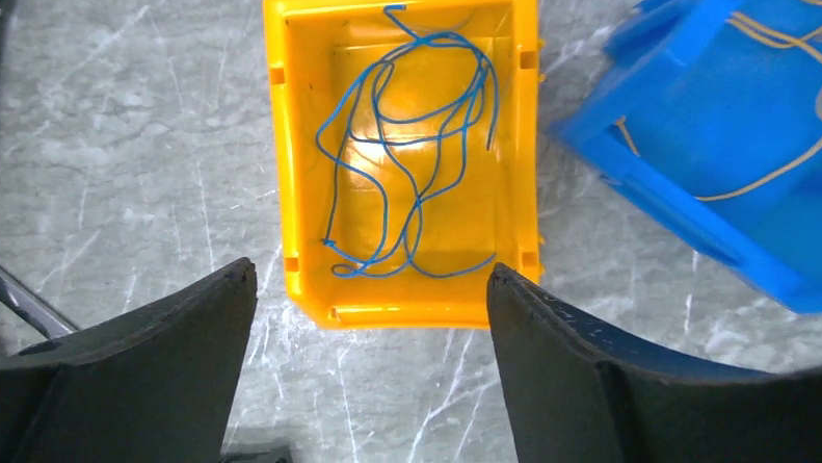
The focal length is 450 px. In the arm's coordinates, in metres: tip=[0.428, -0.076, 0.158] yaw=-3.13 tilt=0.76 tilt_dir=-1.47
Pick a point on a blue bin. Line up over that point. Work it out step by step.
Blue bin: pixel (711, 93)
Where the gripper would land: (399, 216)
Error right in the image ≈ 0.177 m
Error up in the image ≈ 0.076 m
Image right, in the arm's axes = (cos(yaw), sin(yaw)) = (cos(-3.13), sin(-3.13)) = (-1.000, -0.012)
Image up, in the arm's axes = (-sin(yaw), cos(yaw)) = (0.012, -1.000)
Move = error right * image right + error up * image up = 0.177 * (-1.000, -0.012) + 0.076 * (0.012, -1.000) = (-0.176, -0.078) m
Target = tip + move = (0.428, -0.076) + (-0.176, -0.078) = (0.252, -0.154) m
Distance to move = sqrt((-0.176)^2 + (-0.078)^2) = 0.193 m
Lined up before moving (within 0.02 m)? 0.193 >= 0.02, so no
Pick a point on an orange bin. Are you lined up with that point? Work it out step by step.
Orange bin: pixel (332, 31)
Where the gripper would land: (399, 216)
Error right in the image ≈ -0.033 m
Error up in the image ≈ 0.099 m
Image right, in the arm's axes = (cos(yaw), sin(yaw)) = (cos(-3.13), sin(-3.13)) = (-1.000, -0.012)
Image up, in the arm's axes = (-sin(yaw), cos(yaw)) = (0.012, -1.000)
Move = error right * image right + error up * image up = -0.033 * (-1.000, -0.012) + 0.099 * (0.012, -1.000) = (0.034, -0.099) m
Target = tip + move = (0.428, -0.076) + (0.034, -0.099) = (0.462, -0.175) m
Distance to move = sqrt(0.034^2 + (-0.099)^2) = 0.105 m
Lined up (within 0.02 m)? 0.105 >= 0.02, so no
